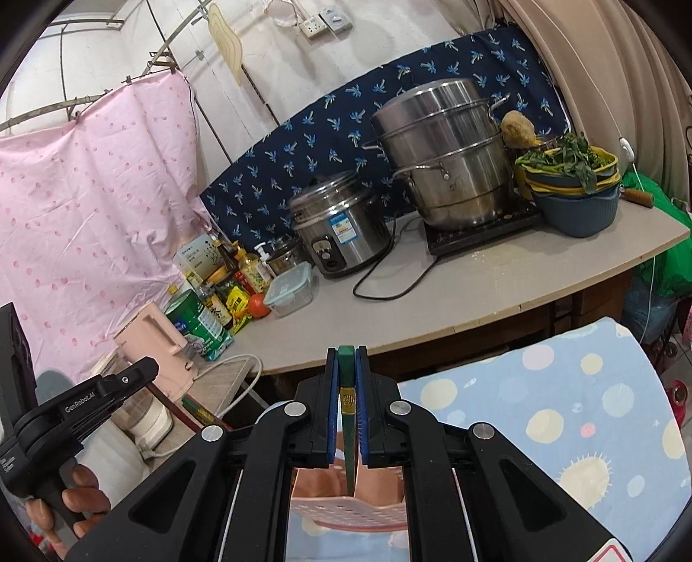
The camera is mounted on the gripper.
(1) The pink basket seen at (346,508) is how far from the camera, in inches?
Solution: 6.4 in.
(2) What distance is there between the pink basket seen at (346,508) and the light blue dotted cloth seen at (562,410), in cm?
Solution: 25.8 cm.
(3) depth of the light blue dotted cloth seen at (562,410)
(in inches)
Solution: 8.4 in.
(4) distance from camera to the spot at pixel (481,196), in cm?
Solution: 47.8 cm.
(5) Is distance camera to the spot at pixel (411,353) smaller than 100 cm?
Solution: Yes.
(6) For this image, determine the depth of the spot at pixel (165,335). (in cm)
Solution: 58.0 cm.
